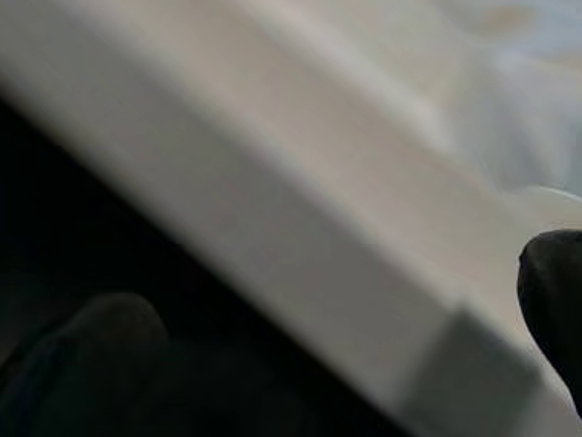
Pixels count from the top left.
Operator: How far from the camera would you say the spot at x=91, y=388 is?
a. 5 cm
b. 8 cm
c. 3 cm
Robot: b. 8 cm
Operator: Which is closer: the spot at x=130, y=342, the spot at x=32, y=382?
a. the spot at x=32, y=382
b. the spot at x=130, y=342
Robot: a. the spot at x=32, y=382
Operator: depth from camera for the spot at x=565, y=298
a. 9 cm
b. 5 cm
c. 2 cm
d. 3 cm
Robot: a. 9 cm
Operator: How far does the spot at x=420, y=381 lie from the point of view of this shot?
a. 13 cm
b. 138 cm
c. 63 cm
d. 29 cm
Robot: a. 13 cm
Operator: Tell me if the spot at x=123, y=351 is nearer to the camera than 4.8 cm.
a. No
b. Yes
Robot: a. No
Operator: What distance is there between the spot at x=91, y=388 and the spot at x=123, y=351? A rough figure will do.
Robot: 1 cm.
